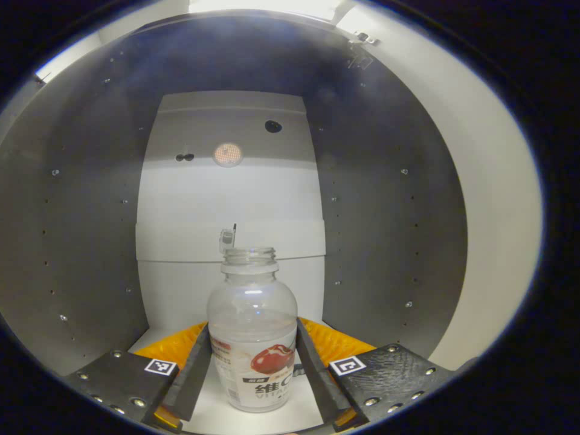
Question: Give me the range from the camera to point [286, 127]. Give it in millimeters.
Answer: 412 millimeters

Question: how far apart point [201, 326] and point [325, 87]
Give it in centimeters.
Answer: 48 centimeters

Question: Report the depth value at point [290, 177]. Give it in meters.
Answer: 0.39 meters

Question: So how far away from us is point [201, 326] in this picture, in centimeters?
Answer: 12 centimeters

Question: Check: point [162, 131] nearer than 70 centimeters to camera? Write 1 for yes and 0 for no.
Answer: 1

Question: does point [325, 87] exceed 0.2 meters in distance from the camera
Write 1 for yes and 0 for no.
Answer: 1

